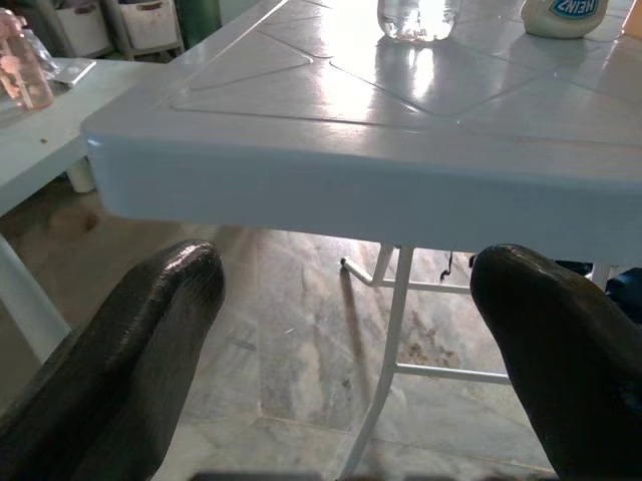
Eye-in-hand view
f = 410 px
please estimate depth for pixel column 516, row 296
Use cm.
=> around 8 cm
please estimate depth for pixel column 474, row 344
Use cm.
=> around 99 cm
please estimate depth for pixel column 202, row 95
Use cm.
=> around 22 cm
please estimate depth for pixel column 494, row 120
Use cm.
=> around 20 cm
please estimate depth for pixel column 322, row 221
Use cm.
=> around 18 cm
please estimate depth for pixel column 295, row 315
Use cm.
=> around 107 cm
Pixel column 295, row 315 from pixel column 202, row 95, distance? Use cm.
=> around 89 cm
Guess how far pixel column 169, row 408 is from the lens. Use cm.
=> around 7 cm
